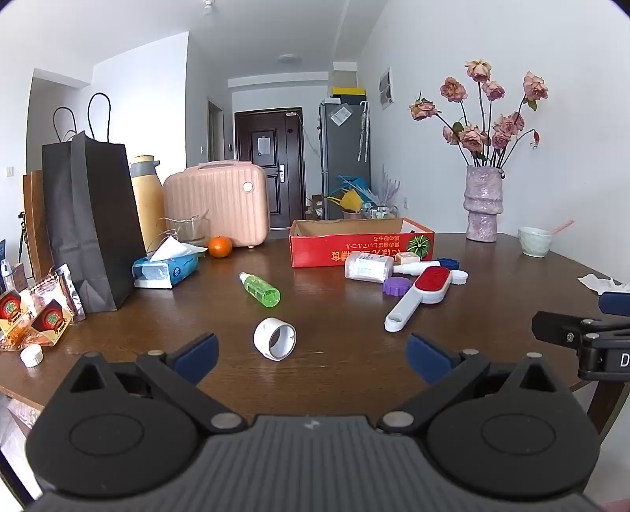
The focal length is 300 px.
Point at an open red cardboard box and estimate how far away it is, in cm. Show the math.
Pixel: (360, 245)
Opposite edges: (289, 245), (434, 235)
Size in the image = sqrt((434 - 289)^2 + (245 - 235)^2) = 145 px
Actual size ≈ 32.9 cm
Distance = focal length * actual size / size in the image = 300 * 32.9 / 145 = 68.1 cm
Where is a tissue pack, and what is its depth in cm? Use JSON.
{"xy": [166, 268], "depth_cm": 53.6}
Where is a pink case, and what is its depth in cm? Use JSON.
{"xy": [218, 203], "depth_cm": 78.2}
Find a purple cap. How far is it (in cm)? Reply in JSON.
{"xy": [396, 286], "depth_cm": 48.8}
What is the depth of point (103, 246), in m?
0.43
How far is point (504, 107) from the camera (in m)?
0.86
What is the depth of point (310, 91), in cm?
446.9
